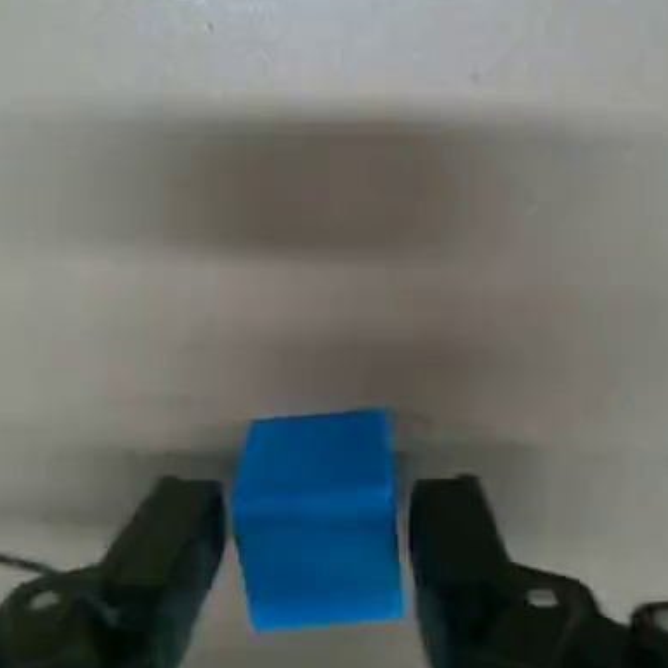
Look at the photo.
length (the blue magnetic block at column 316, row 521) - 2 inches
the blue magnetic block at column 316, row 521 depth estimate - 5 inches
